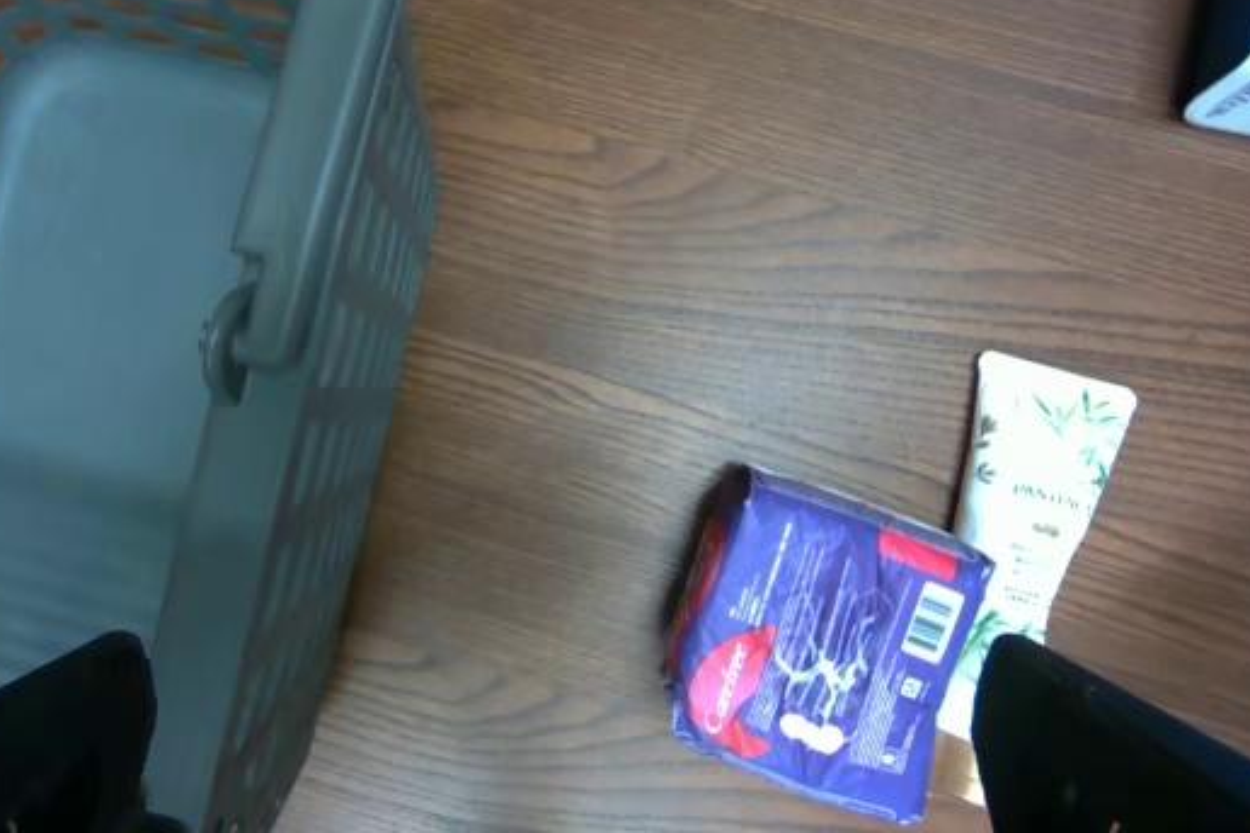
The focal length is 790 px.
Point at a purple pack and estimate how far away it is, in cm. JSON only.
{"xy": [834, 589], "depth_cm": 34.9}
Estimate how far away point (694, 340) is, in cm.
41.2
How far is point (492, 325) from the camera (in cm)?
41.7
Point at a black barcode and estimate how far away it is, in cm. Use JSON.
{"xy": [938, 606], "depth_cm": 34.9}
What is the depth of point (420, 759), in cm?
41.1
